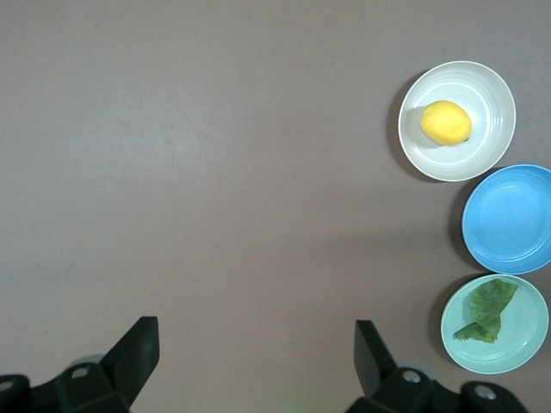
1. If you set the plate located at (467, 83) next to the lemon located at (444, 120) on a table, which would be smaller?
lemon
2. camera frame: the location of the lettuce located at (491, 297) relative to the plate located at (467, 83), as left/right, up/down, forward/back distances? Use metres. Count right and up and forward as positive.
[+0.076, -0.377, +0.056]
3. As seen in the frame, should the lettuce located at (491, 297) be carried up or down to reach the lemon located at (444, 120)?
up
